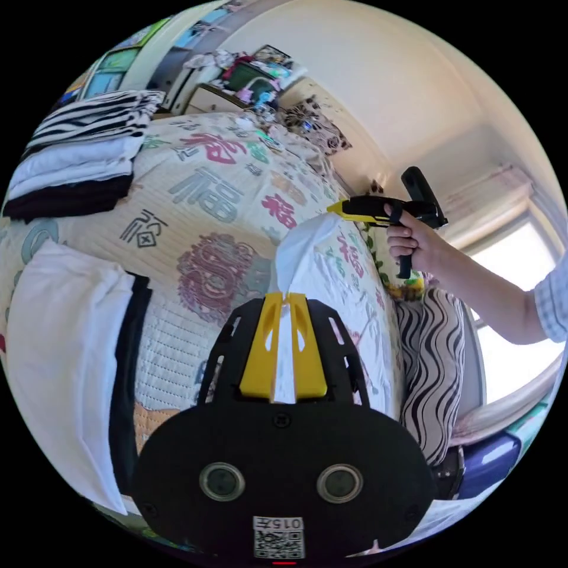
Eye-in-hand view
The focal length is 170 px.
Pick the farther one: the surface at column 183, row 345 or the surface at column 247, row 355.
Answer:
the surface at column 183, row 345
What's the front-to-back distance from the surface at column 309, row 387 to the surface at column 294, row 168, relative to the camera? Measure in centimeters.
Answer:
79.0 centimetres
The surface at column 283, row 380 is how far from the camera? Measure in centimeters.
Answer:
28.9 centimetres
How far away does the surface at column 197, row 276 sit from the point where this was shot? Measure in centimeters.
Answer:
25.5 centimetres
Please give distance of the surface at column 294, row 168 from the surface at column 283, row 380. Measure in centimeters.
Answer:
107.2 centimetres
